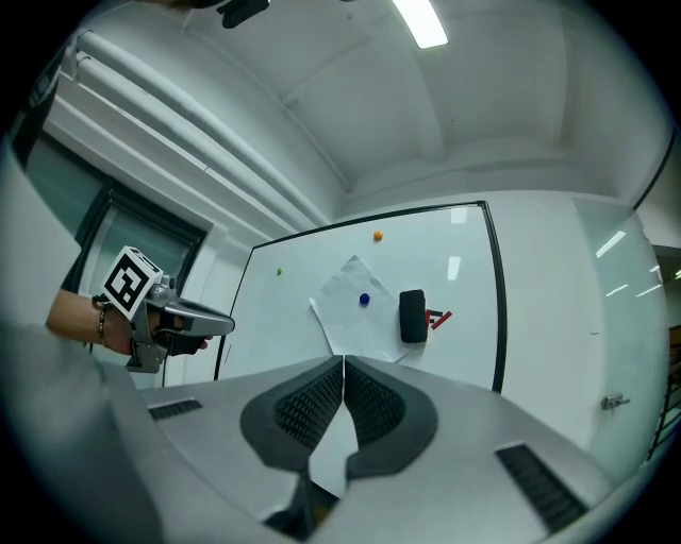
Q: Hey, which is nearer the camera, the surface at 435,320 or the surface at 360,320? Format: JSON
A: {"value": "surface at 435,320"}
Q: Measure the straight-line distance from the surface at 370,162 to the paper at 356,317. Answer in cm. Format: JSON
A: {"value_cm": 202.1}
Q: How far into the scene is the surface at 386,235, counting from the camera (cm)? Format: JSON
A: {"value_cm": 47.0}
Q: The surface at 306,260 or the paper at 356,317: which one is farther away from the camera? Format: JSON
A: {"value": "surface at 306,260"}
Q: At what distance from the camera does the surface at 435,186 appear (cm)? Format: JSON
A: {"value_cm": 138.7}
